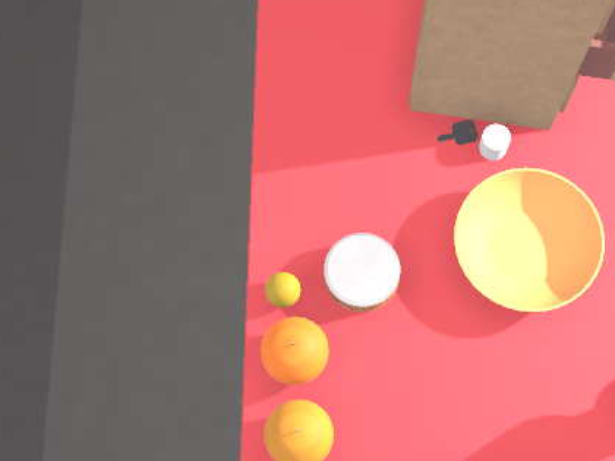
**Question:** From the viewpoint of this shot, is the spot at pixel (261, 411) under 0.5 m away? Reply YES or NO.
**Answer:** NO

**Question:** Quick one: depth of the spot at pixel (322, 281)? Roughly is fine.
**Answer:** Estimated at 1.3 m.

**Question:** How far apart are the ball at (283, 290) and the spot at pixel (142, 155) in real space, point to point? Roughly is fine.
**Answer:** Around 1.1 m, point to point.

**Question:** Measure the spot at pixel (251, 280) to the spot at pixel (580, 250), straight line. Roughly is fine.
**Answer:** Close to 0.4 m.

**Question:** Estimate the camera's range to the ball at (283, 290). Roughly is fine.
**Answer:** It's roughly 1.2 m from the lens.

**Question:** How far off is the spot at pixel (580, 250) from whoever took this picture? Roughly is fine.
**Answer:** Roughly 1.3 m.

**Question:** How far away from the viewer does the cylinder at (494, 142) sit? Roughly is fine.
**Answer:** The camera is 1.3 m from the cylinder at (494, 142).

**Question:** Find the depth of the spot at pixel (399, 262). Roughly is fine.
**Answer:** The depth is 1.3 m.

